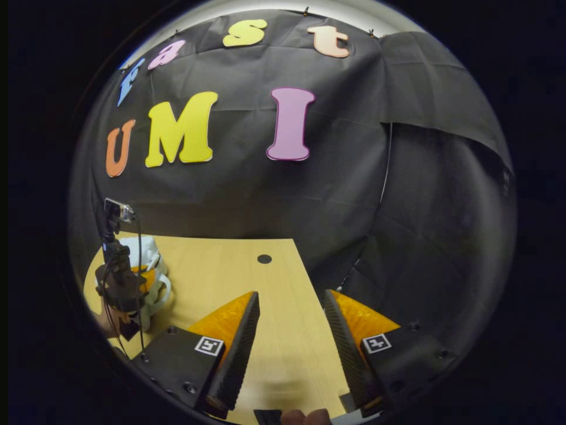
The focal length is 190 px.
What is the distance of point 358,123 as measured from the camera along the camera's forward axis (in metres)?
0.704

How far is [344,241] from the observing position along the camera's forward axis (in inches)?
36.17

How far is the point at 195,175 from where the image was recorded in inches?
27.35

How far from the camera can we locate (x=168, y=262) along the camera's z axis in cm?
62.2

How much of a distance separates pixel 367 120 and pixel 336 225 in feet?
1.885

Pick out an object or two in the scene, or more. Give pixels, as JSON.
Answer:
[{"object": "suitcase", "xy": [150, 260]}]

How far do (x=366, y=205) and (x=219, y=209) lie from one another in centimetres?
66.3

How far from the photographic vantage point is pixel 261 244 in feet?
2.703

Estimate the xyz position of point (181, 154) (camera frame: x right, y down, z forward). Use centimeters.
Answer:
(-39.3, -26.4, 65.3)

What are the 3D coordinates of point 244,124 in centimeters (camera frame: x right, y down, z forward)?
(-14.4, -37.4, 64.6)

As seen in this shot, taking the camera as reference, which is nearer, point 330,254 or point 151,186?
point 151,186

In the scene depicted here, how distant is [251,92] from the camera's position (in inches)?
23.50

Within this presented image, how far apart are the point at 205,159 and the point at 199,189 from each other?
0.137m

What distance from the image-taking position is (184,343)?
0.060 metres

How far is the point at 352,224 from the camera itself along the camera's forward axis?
88.9 cm

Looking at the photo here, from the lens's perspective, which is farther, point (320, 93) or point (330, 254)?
point (330, 254)

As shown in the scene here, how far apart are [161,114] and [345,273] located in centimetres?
128.7
